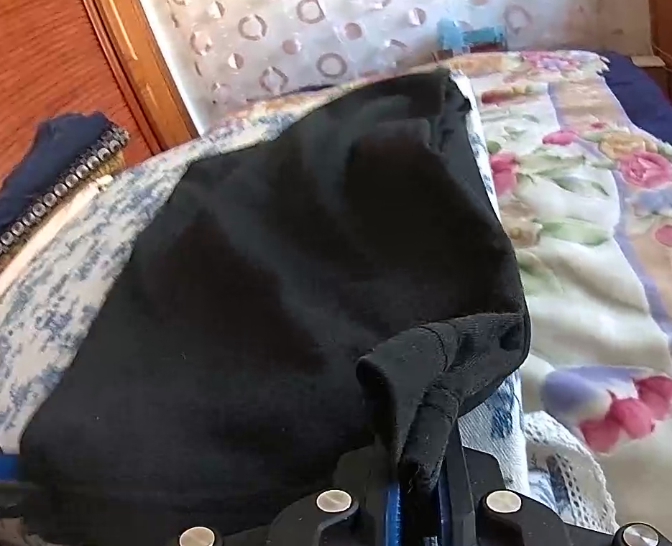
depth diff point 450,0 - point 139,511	1.59 m
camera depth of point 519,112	0.90 m
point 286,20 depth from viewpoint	1.96 m
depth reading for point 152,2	2.00 m
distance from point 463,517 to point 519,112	1.00 m
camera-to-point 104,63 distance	1.23 m
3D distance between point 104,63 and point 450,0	1.48 m
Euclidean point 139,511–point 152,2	2.67 m
